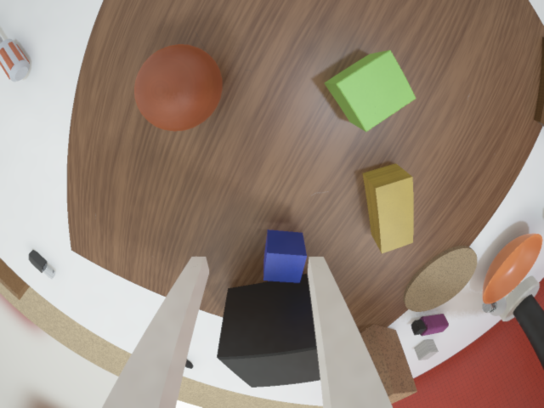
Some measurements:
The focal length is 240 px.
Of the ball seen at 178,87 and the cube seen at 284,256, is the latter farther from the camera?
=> yes
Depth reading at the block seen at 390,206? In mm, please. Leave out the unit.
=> 121
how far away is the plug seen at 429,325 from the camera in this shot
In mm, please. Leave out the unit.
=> 203
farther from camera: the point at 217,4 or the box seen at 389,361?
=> box seen at 389,361
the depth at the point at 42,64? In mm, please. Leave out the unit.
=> 91
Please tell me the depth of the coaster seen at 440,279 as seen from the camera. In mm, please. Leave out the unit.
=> 179
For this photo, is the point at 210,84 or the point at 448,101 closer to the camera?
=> point at 210,84
